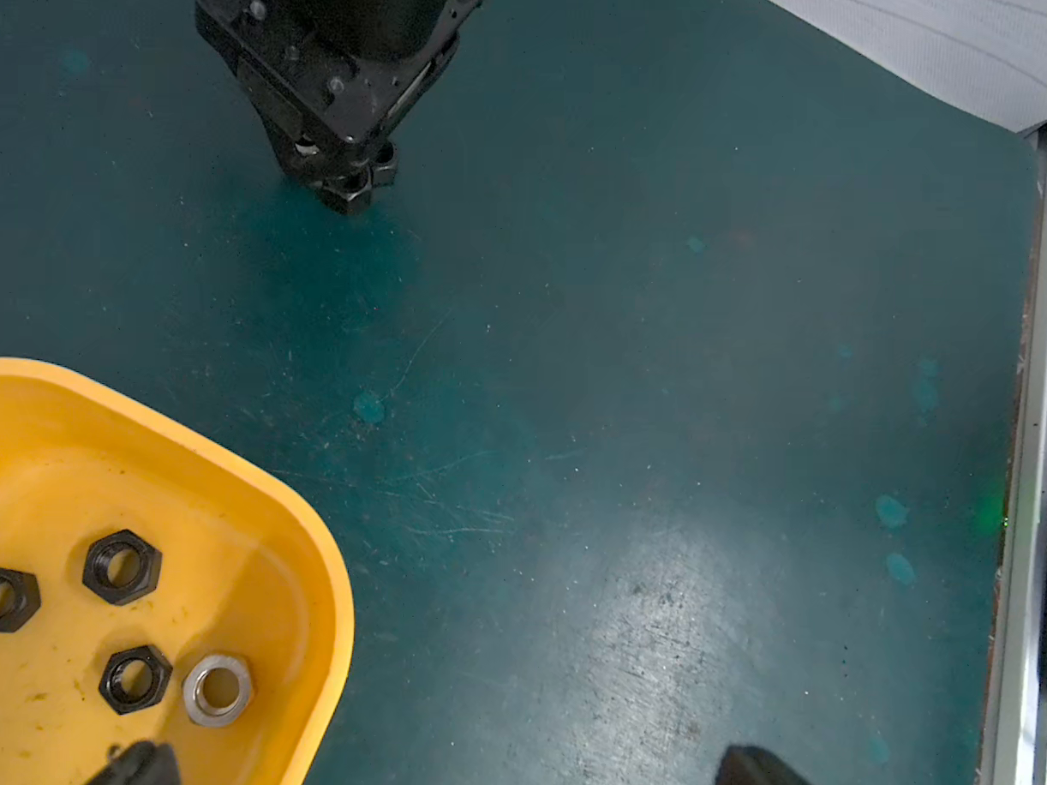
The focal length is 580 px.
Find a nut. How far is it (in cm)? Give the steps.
Position in the image: (122, 560)
Endpoints: (90, 546), (154, 590)
Span in pixels = √((154 - 90)² + (590 - 546)²) = 78 px
Physical span ≈ 2.8 cm
Depth = focal length · physical span / span in pixels = 580 · 2.8 / 78 = 20.8 cm
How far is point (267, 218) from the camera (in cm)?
27.7
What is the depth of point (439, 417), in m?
0.27
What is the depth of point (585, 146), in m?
0.33
